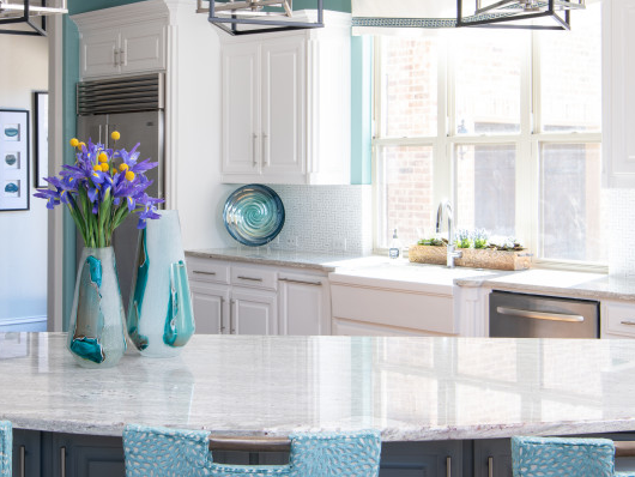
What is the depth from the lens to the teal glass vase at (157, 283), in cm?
245.5
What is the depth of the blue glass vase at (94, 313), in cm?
238.7
